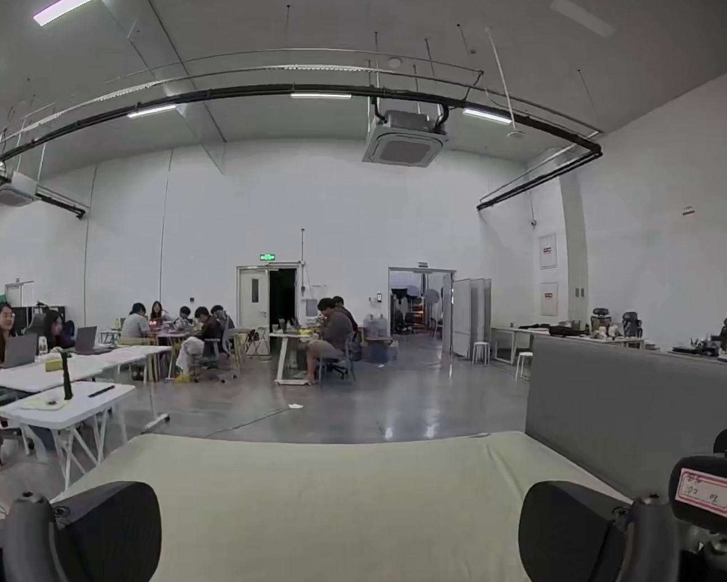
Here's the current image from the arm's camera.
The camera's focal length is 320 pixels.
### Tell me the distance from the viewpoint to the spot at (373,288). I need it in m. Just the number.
7.19

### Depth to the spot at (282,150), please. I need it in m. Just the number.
7.05

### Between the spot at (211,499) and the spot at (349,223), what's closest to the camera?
spot at (211,499)

